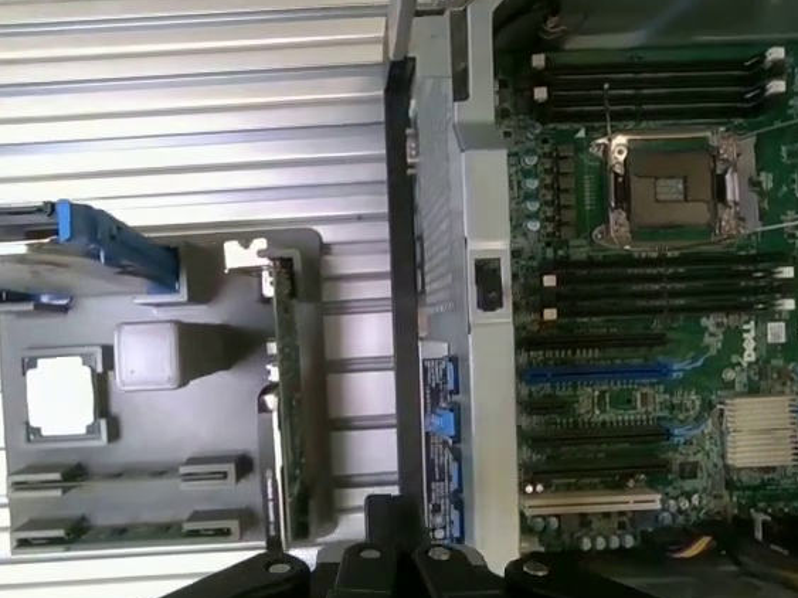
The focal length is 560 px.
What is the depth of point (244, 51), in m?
0.378
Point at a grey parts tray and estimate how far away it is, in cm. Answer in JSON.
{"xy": [217, 458], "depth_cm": 36.5}
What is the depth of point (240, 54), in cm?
37.8
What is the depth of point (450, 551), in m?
0.111
